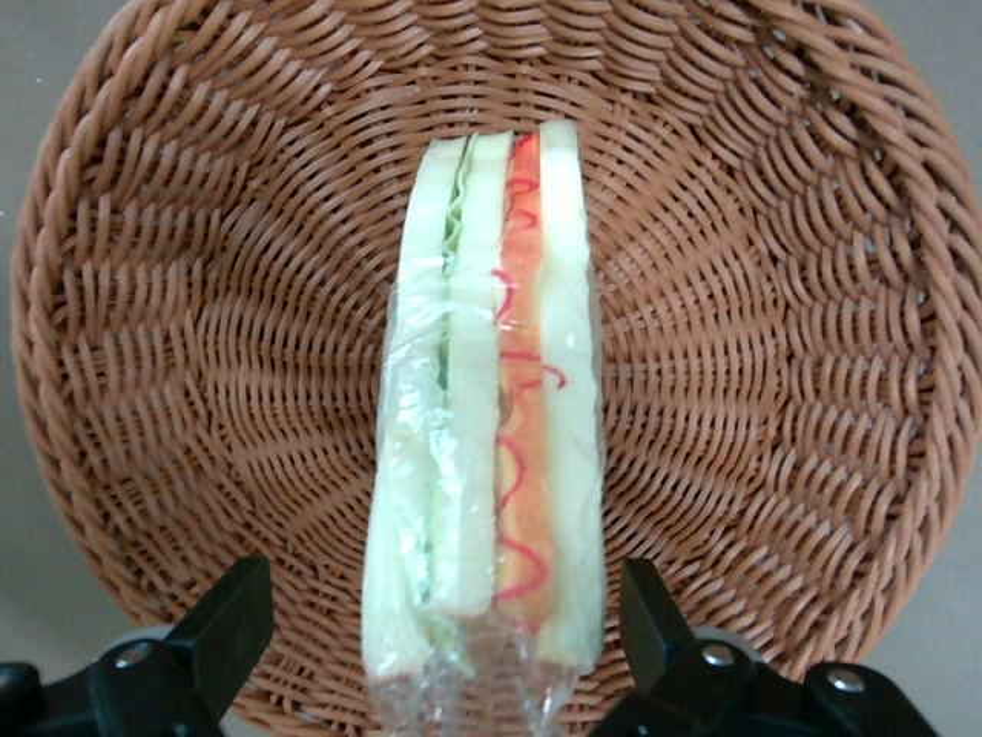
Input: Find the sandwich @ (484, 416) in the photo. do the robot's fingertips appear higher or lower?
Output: Lower.
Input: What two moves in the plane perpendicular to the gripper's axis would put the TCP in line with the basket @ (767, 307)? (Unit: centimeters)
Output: Right by 10.9 centimeters / up by 6.8 centimeters.
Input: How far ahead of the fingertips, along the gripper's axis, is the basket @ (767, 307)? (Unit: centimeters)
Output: About 5.8 centimeters.
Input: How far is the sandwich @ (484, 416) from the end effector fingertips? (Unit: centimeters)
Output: About 5.3 centimeters.
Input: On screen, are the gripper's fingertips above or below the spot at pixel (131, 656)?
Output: Above.
